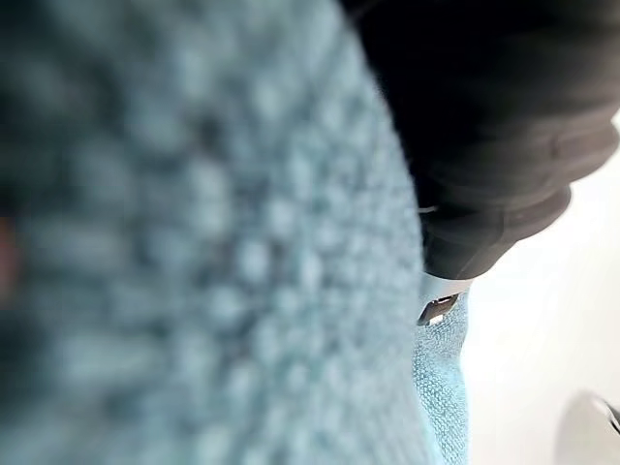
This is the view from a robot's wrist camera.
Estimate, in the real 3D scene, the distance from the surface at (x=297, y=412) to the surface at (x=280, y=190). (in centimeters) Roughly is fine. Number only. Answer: 5
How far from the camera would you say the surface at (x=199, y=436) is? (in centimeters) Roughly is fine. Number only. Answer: 5
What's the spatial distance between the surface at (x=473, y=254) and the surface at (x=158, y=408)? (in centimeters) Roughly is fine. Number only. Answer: 8
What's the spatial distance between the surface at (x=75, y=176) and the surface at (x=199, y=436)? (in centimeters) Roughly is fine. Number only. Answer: 5
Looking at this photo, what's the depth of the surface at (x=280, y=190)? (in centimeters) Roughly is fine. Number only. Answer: 6
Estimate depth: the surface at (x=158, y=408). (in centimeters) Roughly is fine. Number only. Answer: 5
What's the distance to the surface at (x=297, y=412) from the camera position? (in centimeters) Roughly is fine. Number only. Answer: 7
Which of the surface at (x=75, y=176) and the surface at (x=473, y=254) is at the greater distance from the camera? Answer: surface at (x=473, y=254)
